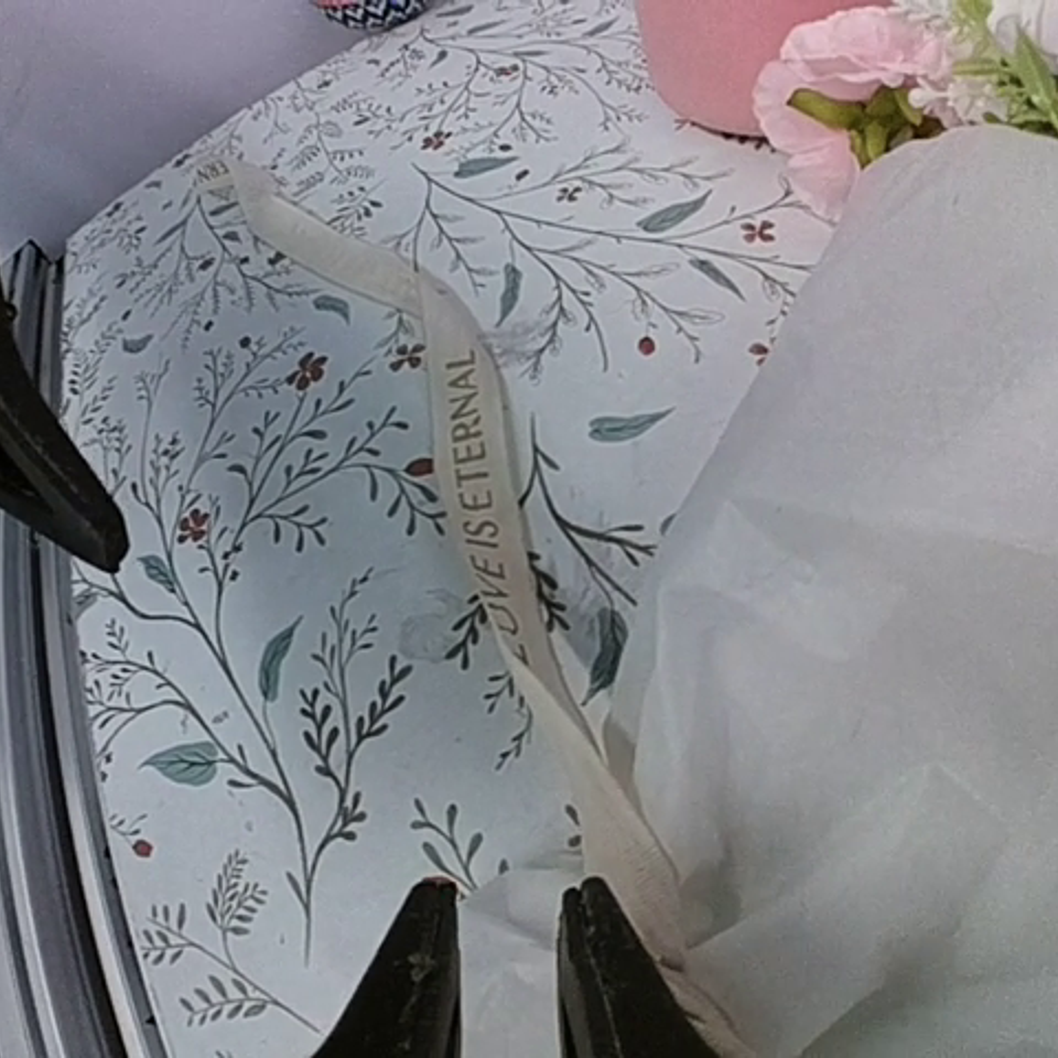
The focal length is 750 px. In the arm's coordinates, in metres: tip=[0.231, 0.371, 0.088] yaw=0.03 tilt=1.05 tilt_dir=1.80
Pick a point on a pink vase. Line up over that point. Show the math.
Pink vase: at (706, 45)
Where the gripper would land: (616, 925)
Gap right in the image ≈ 0.079 m
Gap up in the image ≈ 0.281 m
Image right, in the arm's axes = (cos(yaw), sin(yaw)) = (cos(0.03), sin(0.03)) = (1.000, 0.030)
Image up, in the arm's axes = (-sin(yaw), cos(yaw)) = (-0.030, 1.000)
Move = gap right * image right + gap up * image up = 0.079 * (1.000, 0.030) + 0.281 * (-0.030, 1.000) = (0.071, 0.283) m
Goal = tip + move = (0.231, 0.371) + (0.071, 0.283) = (0.302, 0.654) m
Distance to move = sqrt(0.071^2 + 0.283^2) = 0.292 m
Already lined up (within 0.02 m)? 0.292 >= 0.02, so no
